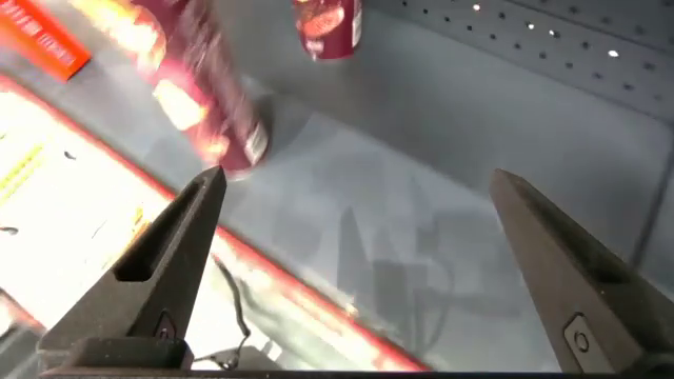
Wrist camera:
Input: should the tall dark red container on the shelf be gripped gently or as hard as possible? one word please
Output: gently
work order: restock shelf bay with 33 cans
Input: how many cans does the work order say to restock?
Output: the work order says to restock 33 cans.
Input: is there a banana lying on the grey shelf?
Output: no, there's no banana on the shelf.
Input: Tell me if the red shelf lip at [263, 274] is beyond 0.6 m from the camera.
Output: nope
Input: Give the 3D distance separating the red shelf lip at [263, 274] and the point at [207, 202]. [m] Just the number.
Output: 0.207
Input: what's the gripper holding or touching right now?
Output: the gripper isn't holding anything, its jaws are open and empty.
